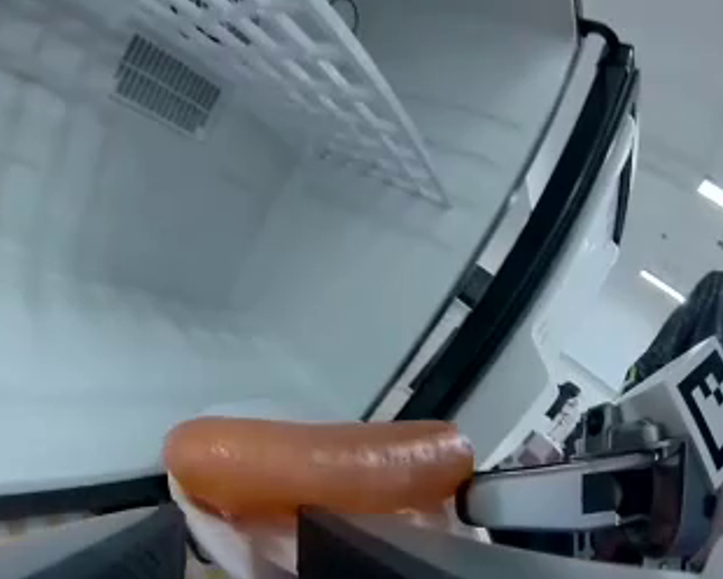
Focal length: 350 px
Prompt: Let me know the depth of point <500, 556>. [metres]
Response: About 0.060 metres

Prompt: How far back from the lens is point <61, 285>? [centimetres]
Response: About 20.1 centimetres

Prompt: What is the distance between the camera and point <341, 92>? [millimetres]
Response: About 203 millimetres

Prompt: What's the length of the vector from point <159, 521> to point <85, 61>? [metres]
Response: About 0.291 metres

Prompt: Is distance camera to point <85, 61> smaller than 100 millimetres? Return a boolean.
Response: False

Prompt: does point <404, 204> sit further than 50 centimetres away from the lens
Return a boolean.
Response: False

